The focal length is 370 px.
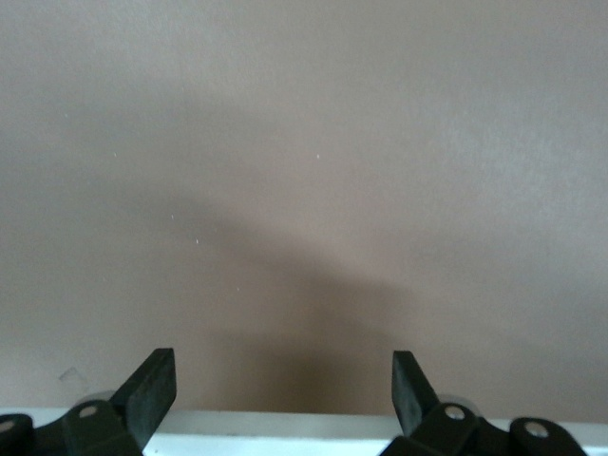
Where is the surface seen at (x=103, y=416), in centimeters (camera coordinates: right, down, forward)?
(-5.8, 5.3, 10.4)

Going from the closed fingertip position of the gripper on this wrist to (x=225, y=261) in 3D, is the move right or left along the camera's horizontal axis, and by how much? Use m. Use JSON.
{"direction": "left", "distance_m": 0.052}

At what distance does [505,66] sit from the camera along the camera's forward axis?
23.4 centimetres

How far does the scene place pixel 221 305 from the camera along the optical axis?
0.29 meters

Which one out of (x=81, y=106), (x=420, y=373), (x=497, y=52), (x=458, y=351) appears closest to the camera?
(x=420, y=373)

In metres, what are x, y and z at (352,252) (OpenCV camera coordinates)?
(0.034, 0.015, 0.272)

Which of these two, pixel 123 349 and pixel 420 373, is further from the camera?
pixel 123 349

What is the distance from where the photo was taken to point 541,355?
284 mm

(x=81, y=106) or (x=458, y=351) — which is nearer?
(x=81, y=106)

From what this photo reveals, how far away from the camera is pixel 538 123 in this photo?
242mm

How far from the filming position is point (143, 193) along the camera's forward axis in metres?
0.27

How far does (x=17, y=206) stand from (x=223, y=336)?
187 mm

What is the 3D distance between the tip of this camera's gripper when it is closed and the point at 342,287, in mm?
123

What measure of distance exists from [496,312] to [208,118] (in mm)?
254

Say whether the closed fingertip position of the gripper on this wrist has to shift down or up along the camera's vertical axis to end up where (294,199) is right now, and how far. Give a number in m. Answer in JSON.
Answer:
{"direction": "up", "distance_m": 0.085}

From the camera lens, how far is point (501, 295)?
27.4cm

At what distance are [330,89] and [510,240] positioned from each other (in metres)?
0.17

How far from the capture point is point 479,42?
0.760 ft

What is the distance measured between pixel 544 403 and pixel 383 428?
0.23 meters

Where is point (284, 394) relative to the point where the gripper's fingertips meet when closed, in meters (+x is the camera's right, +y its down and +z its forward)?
(-0.009, 0.074, 0.143)

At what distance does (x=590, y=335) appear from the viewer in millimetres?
277

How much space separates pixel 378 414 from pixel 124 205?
26.4 cm

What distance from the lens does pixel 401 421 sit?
0.442 feet

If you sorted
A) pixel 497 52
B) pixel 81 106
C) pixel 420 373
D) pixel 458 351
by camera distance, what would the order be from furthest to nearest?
1. pixel 458 351
2. pixel 81 106
3. pixel 497 52
4. pixel 420 373

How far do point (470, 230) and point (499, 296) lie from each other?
58mm

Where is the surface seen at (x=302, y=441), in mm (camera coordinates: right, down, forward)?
(-2, 80, 139)

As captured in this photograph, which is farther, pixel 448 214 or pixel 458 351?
pixel 458 351
